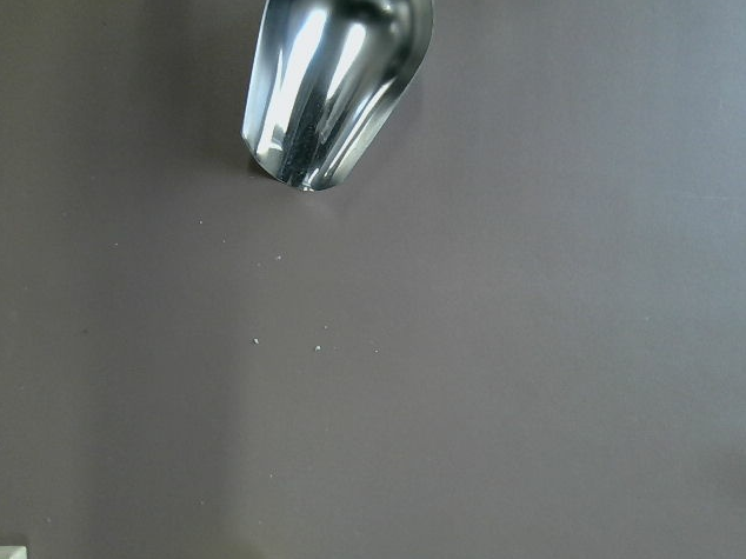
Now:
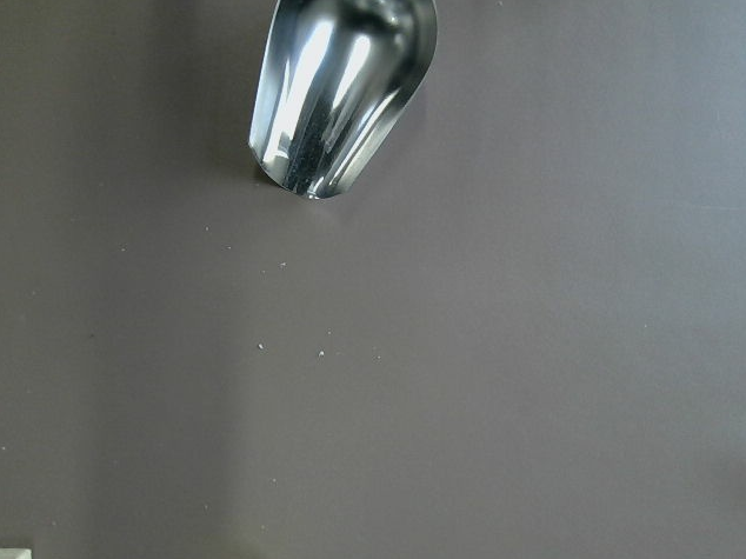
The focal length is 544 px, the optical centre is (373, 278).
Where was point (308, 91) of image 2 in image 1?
[302, 81]
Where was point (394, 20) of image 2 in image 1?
[390, 8]
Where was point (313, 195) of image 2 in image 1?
[308, 188]
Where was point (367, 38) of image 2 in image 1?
[362, 26]
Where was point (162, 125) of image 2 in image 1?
[155, 117]
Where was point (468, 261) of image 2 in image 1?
[466, 254]
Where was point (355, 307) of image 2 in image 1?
[352, 301]
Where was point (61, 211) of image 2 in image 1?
[53, 205]
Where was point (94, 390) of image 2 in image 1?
[88, 386]
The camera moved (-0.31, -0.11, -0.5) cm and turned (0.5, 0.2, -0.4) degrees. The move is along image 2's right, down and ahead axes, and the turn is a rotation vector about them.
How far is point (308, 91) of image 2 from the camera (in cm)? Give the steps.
Same point in image 1: (302, 81)
Lens distortion: small
With the camera's turn undone = (302, 81) rotated by (-0.5, -0.2, 0.4) degrees = (302, 86)
Parallax in x = 302 - 308 = -6 px, too small to triangulate
Estimated depth ~ 33.4 cm
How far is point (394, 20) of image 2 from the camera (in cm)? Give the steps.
Same point in image 1: (390, 8)
Lens distortion: small
With the camera's turn undone = (390, 8) rotated by (-0.5, -0.2, 0.4) degrees = (390, 14)
Parallax in y = 14 - 20 = -6 px, too small to triangulate
Estimated depth ~ 33.2 cm
